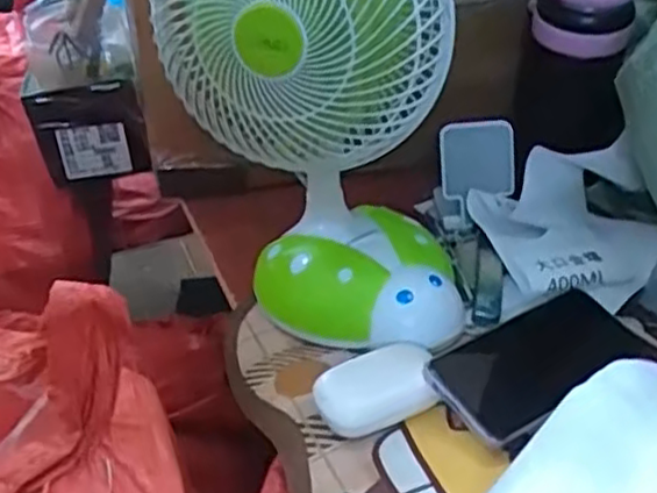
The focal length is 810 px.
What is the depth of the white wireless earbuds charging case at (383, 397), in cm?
56.8
